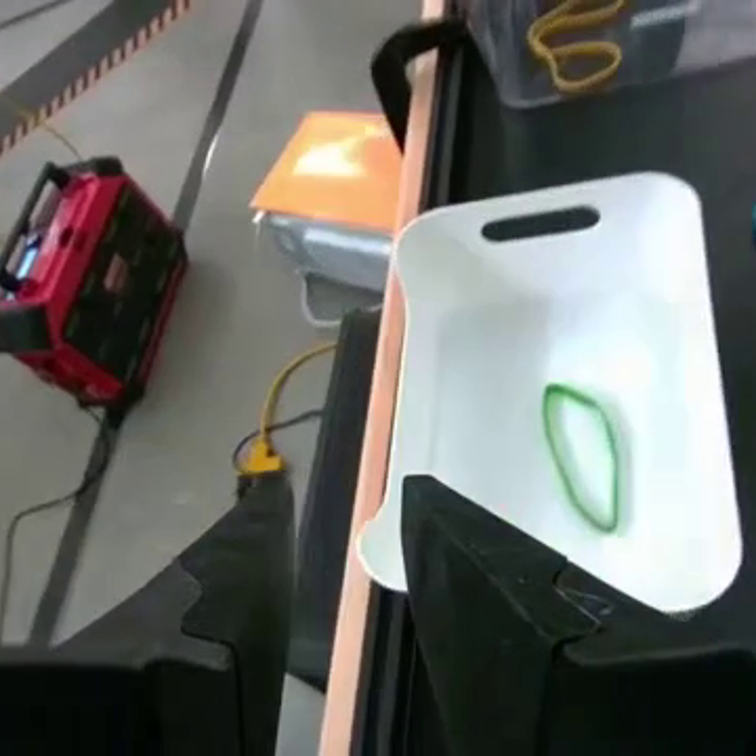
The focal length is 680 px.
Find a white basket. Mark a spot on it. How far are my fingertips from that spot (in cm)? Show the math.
Where the fingertips would meet: pixel (350, 503), depth ~ 11.0 cm
White basket: pixel (572, 307), depth ~ 36.6 cm
Forward = object depth - fingertip depth = 36.6 - 11.0 = 25.6 cm
Right of the fingertips ~ 14.4 cm
Down from the fingertips ~ -6.1 cm
Distance = sqrt(forward**2 + right**2 + down**2) = sqrt(25.6**2 + 14.4**2 + (-6.1)**2) = 30.0 cm
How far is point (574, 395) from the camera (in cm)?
35.0
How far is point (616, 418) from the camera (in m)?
0.336
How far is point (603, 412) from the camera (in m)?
0.340
